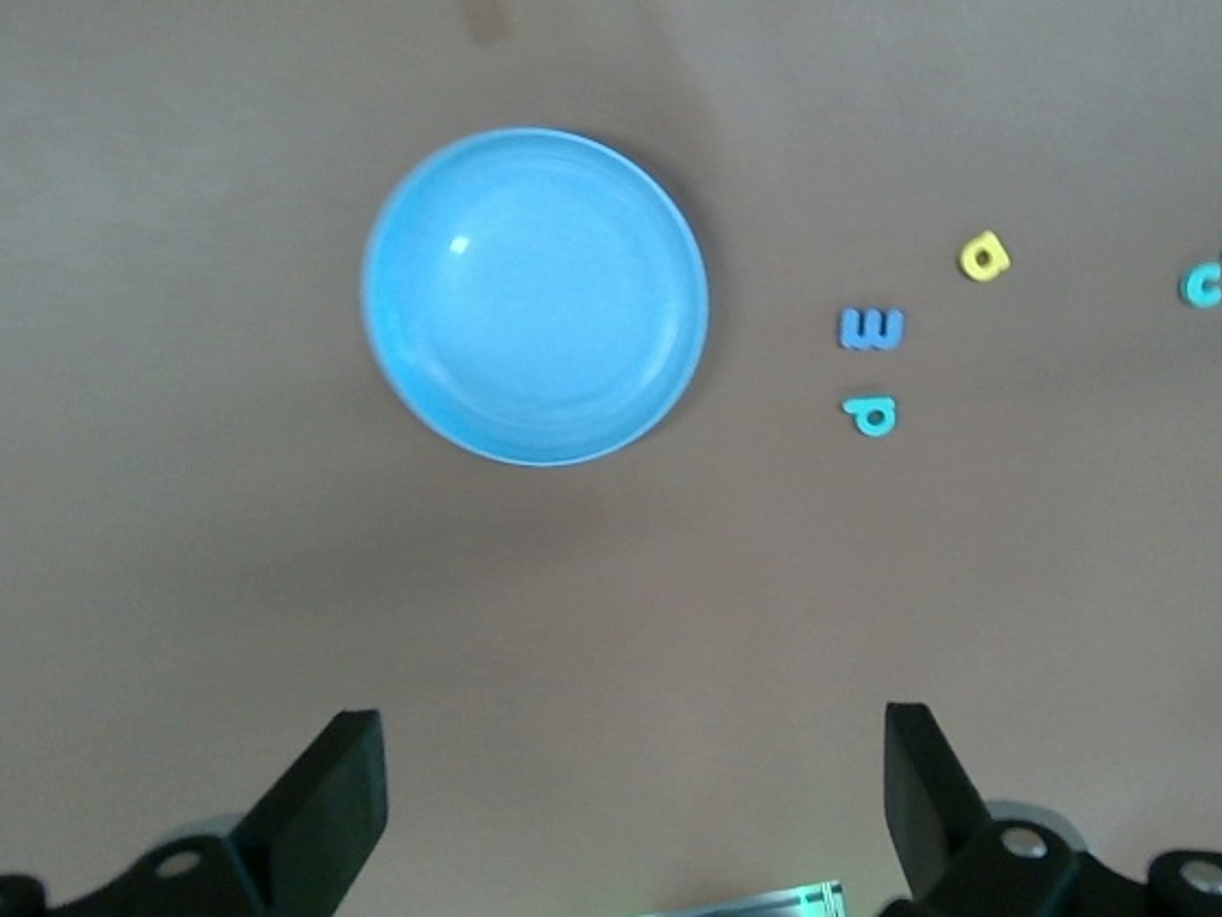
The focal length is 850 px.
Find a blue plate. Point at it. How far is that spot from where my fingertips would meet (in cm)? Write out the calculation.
Where the fingertips would meet: pixel (638, 722), depth ≈ 16.4 cm
Blue plate: pixel (537, 293), depth ≈ 51.0 cm
Forward = object depth - fingertip depth = 51.0 - 16.4 = 34.6 cm
Right of the fingertips ≈ -8.3 cm
Down from the fingertips ≈ -12.8 cm
Straight-line distance = √(forward² + right² + down²) = √(34.6² + (-8.3)² + (-12.8)²) = 37.8 cm
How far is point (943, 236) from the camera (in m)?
0.511
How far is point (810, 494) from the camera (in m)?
0.554
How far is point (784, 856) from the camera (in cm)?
63.1
